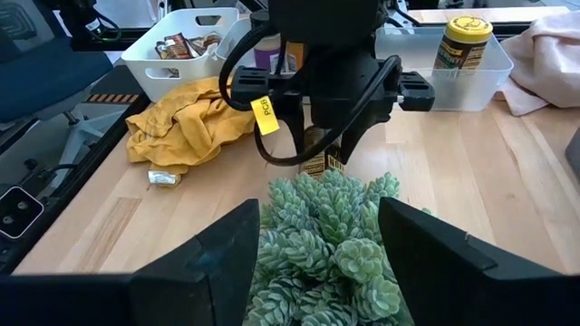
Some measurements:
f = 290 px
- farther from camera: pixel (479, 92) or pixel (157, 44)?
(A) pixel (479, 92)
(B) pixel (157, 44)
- B
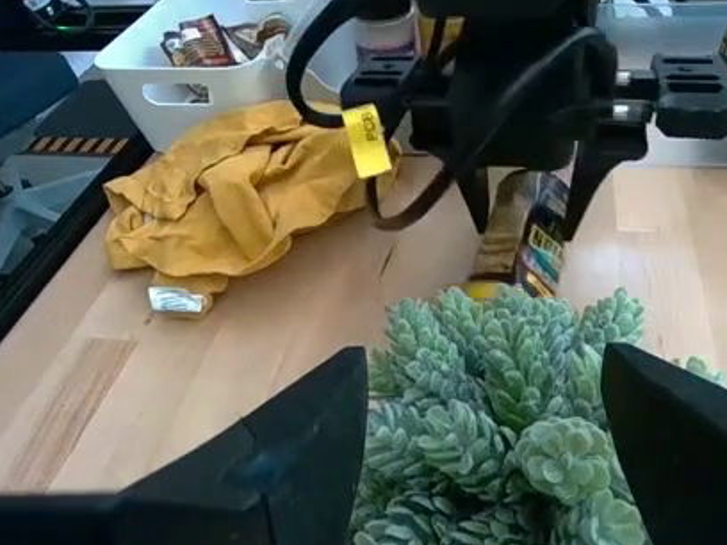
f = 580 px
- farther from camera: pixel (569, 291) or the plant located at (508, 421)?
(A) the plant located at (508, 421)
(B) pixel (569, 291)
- B
